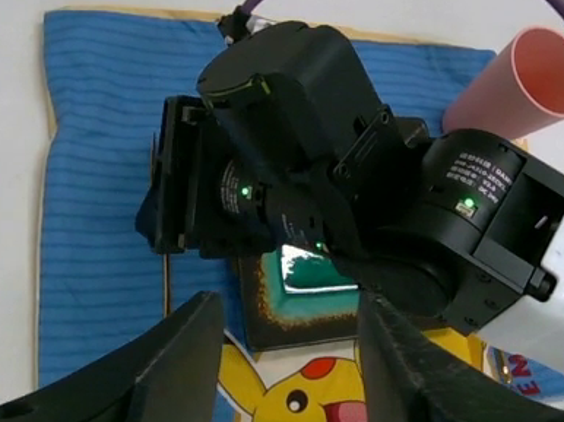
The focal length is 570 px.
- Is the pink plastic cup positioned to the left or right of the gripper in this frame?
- It's right for the pink plastic cup.
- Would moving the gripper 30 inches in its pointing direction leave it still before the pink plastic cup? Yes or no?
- No
